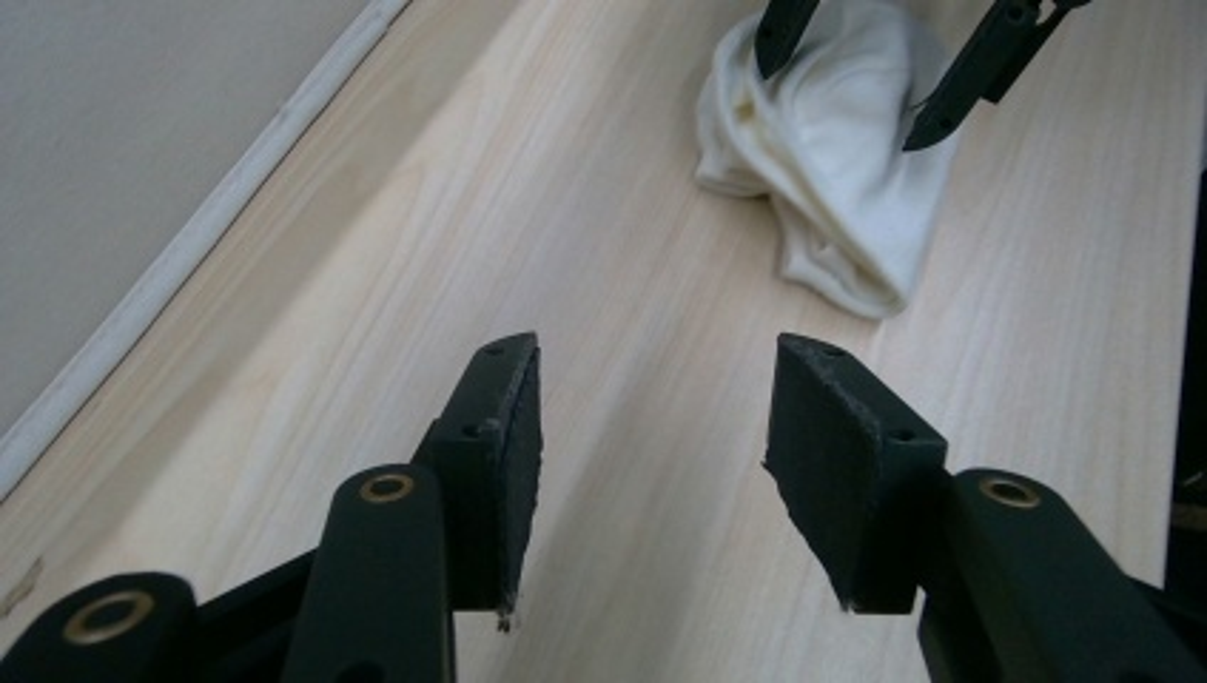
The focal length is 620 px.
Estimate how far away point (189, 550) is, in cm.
16.1
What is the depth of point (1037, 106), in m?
0.21
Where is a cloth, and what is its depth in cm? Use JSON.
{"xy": [838, 157], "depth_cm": 17.5}
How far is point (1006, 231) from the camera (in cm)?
19.4
